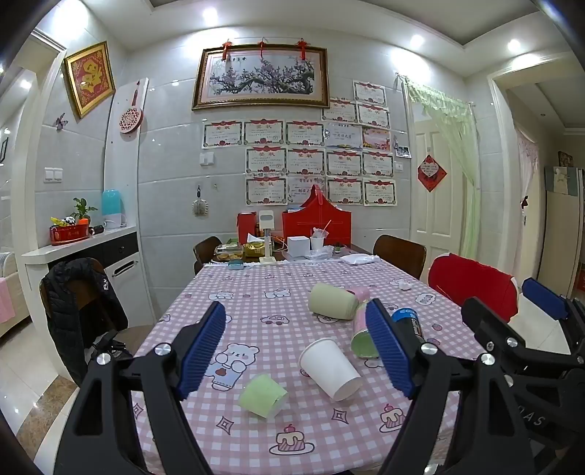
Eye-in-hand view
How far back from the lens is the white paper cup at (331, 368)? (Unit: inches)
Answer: 11.2 in.
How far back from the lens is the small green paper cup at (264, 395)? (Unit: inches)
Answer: 9.3 in.
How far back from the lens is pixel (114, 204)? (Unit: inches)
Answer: 47.0 in.
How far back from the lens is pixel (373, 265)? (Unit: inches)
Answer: 37.4 in.
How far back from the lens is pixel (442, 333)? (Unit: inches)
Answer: 16.1 in.
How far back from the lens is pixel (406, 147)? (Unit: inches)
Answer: 59.7 in.
